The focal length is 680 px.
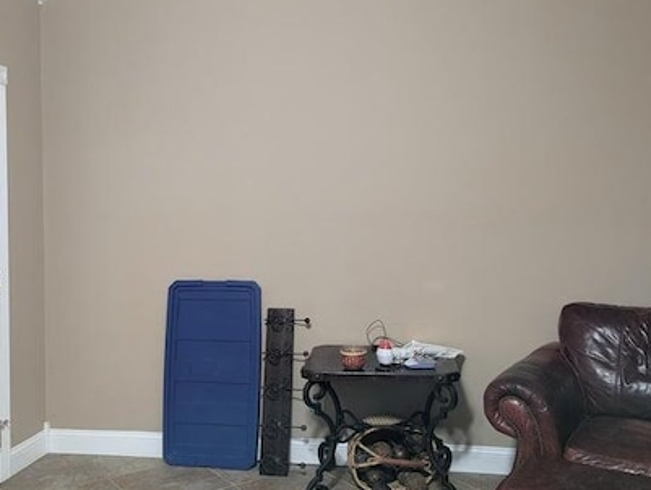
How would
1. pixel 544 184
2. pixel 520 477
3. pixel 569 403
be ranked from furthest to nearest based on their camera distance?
pixel 544 184
pixel 569 403
pixel 520 477

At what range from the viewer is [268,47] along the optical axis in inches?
144

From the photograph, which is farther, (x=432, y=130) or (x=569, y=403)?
(x=432, y=130)

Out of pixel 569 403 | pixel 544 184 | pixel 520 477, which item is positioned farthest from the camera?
pixel 544 184

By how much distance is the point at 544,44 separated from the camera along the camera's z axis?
11.3ft

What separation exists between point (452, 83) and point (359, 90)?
490 millimetres

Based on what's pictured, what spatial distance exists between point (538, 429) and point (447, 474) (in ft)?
2.49

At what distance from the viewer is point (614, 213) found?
3453mm

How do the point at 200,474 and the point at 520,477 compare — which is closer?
the point at 520,477

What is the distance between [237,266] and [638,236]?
6.90ft

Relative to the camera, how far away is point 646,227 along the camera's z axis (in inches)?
135

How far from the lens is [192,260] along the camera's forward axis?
3789mm

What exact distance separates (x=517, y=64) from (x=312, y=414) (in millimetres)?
2164

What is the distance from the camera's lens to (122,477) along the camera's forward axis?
11.8ft

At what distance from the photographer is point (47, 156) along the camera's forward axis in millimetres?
3841

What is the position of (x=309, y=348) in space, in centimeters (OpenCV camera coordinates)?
(-9, 56, 373)

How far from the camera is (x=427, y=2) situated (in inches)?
138

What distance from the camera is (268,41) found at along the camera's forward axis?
3.65 meters

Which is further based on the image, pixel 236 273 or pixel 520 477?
pixel 236 273

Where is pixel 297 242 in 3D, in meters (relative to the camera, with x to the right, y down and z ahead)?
(-0.15, -0.02, 3.70)

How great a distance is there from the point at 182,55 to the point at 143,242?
107cm

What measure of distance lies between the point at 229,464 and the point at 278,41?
2.31 meters

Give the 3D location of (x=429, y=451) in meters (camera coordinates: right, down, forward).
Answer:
(0.48, 0.96, 3.22)
